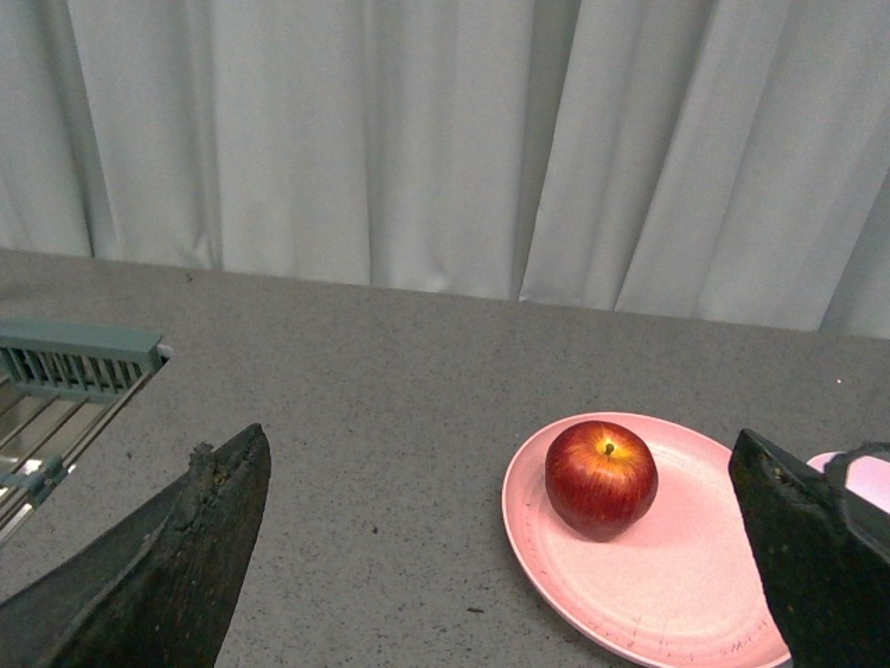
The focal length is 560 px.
Planning a pinch grasp on the apple: how wide is it? Tell me briefly. -> A gripper closing on the apple needs an opening of about 3.1in.
